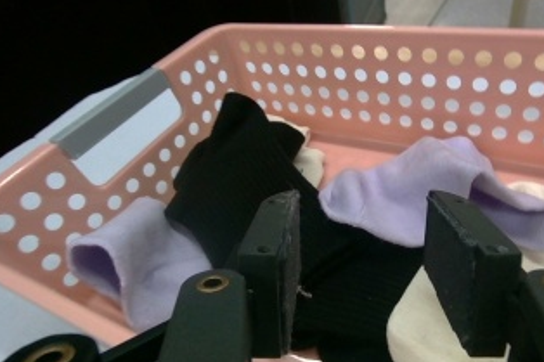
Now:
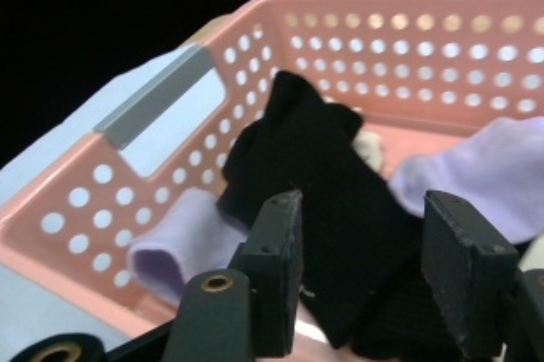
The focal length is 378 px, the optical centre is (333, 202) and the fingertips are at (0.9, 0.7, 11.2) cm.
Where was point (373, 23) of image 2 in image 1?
[316, 52]
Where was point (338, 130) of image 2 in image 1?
[277, 146]
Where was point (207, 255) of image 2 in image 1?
[149, 256]
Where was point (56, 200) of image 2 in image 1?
[8, 202]
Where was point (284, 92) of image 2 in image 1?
[232, 111]
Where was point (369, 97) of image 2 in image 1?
[315, 118]
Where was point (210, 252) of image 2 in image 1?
[152, 253]
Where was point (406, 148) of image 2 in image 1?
[346, 163]
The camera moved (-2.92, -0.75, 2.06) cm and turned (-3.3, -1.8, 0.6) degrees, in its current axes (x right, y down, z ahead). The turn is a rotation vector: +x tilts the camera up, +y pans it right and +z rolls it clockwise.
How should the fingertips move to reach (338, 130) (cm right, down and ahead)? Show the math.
Same point in image 1: (277, 146)
Lens distortion: small
Without the rotation = (277, 146) rotated by (3.3, 1.8, -0.6) degrees = (288, 124)
Shift in x = 288 − 338 = -50 px
Pixels from centre = 288 − 333 = -45 px
Depth = (focal length × move right − pixels from centre × move ahead) / shift = (378 × (-2.92) − (-45) × 2.06) / (-50) = (-1103.76 − (-92.7)) / (-50) = -1011.06 / (-50) = 20.2 cm
Right of the camera = (x − centre x) × depth / focal length = (338 − 333) × 20.2 / 378 = 0.3 cm
Down from the camera = (y − centre y) × depth / focal length = (130 − 202) × 20.2 / 378 = -3.8 cm
Offset = (right, down, depth) − fingertips = (0.3, -3.8, 20.2) − (0.9, 0.7, 11.2) = (-0.6, -4.5, 9.0) cm
Is that point where the fingertips would close? no
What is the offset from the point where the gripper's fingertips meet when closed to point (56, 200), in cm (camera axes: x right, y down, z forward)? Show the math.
Same point in image 1: (8, 202)
Lens distortion: small
Without the rotation = (8, 202) rotated by (3.3, 1.8, -0.6) degrees = (28, 184)
Shift in x = 28 − 56 = -28 px
Pixels from centre = 28 − 333 = -305 px
Depth = (focal length × move right − pixels from centre × move ahead) / shift = (378 × (-2.92) − (-305) × 2.06) / (-28) = (-1103.76 − (-628.3)) / (-28) = -475.46 / (-28) = 17.0 cm
Right of the camera = (x − centre x) × depth / focal length = (56 − 333) × 17.0 / 378 = -12.5 cm
Down from the camera = (y − centre y) × depth / focal length = (200 − 202) × 17.0 / 378 = -0.1 cm
Offset = (right, down, depth) − fingertips = (-12.5, -0.1, 17.0) − (0.9, 0.7, 11.2) = (-13.4, -0.8, 5.8) cm
Is that point where the fingertips would close? no
